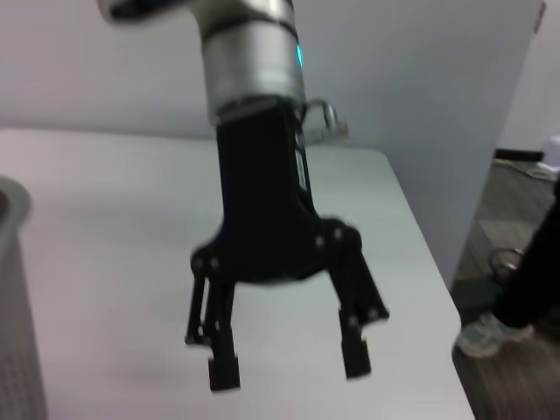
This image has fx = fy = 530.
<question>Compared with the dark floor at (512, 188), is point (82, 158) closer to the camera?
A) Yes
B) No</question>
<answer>A</answer>
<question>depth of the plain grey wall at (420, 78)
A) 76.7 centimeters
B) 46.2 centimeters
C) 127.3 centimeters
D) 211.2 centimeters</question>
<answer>A</answer>
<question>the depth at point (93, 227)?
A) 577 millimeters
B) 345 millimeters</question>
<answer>A</answer>
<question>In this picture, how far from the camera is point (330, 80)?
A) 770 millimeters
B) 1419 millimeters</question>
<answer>A</answer>
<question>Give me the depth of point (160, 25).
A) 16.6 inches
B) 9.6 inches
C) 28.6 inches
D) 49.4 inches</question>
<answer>C</answer>
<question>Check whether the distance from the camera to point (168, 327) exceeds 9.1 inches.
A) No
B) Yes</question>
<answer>B</answer>
